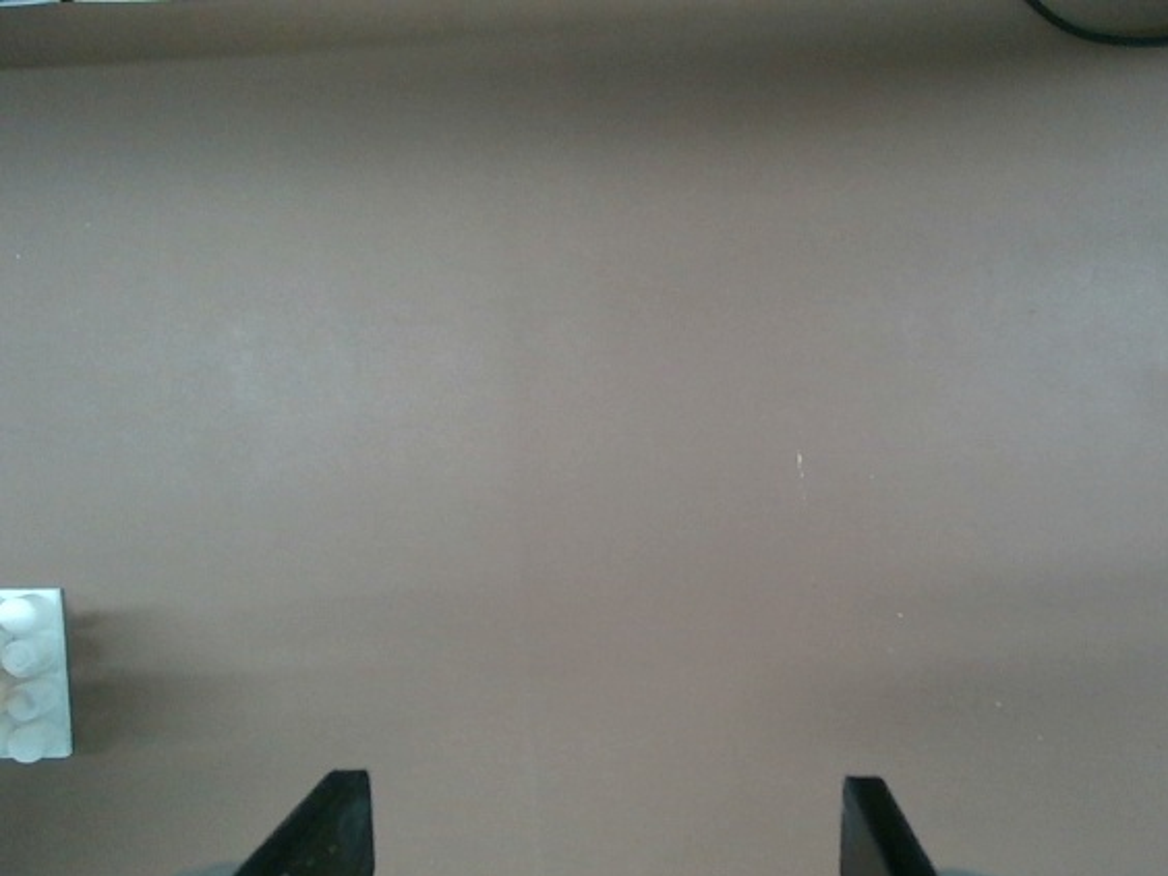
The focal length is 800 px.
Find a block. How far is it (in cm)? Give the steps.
Location: (34, 651)
Edge pixels: (36, 591), (36, 761)
Span in the image = 761 - 591 = 170 px
Actual span ≈ 12.9 cm
Distance from the camera = focal length * actual span / span in the image = 800 * 12.9 / 170 = 60.7 cm
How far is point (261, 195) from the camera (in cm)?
58.0
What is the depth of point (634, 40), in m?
0.572
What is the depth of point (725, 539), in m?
0.592
